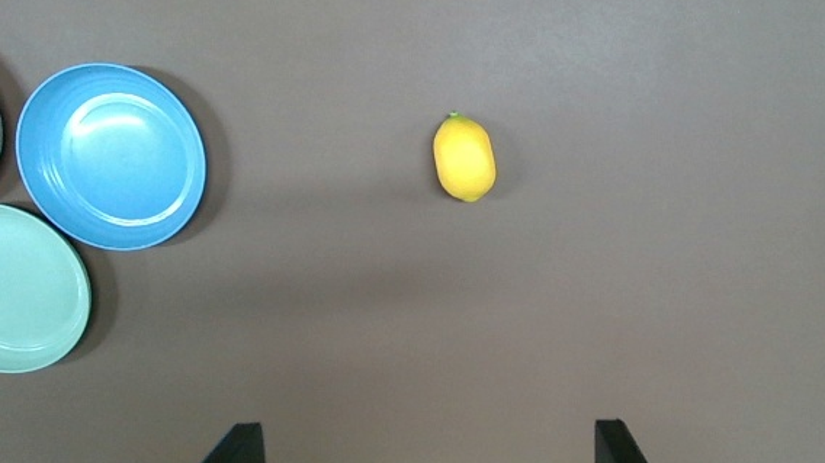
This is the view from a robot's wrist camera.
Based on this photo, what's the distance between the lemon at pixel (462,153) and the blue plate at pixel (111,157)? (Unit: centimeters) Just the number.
38.9
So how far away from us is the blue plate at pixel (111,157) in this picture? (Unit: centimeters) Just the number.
61.1
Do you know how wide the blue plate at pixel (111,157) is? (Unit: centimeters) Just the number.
19.5
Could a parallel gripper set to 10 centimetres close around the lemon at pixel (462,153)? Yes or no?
yes
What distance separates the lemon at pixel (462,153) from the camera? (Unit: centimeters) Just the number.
55.7
